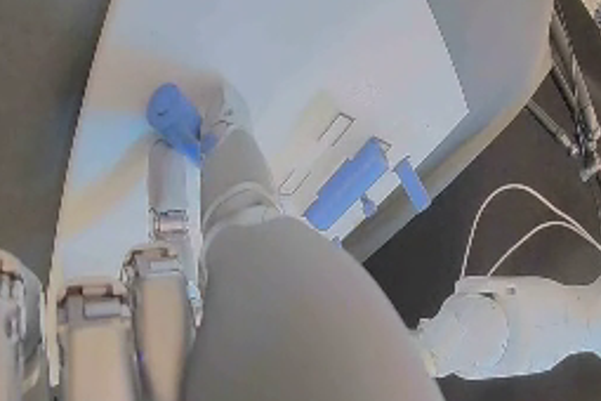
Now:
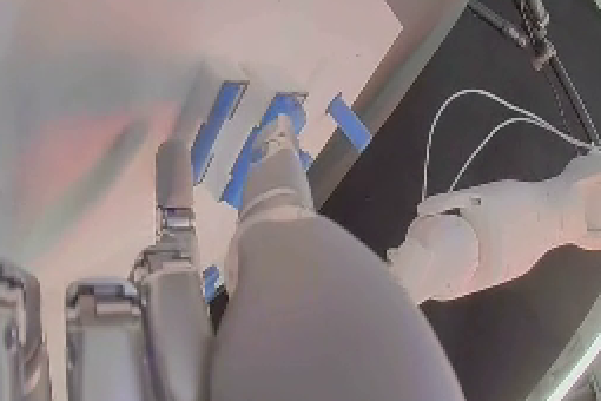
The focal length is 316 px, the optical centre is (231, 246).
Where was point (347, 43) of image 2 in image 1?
[424, 111]
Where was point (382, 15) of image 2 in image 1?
[454, 93]
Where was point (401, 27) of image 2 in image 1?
[468, 109]
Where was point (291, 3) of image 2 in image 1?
[393, 65]
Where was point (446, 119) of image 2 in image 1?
[493, 207]
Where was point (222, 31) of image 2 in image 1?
[344, 72]
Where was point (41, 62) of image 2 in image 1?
[228, 43]
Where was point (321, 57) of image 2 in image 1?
[402, 118]
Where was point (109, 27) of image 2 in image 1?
[278, 38]
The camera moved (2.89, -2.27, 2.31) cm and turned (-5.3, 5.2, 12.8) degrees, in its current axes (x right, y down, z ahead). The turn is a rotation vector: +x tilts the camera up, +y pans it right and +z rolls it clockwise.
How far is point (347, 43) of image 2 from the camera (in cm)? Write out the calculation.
Same point in image 1: (424, 111)
Lens distortion: too large to triangulate
Estimated depth ≈ 20.8 cm
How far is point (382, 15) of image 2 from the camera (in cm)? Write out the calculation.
Same point in image 1: (454, 93)
Lens distortion: too large to triangulate
Estimated depth ≈ 21.9 cm
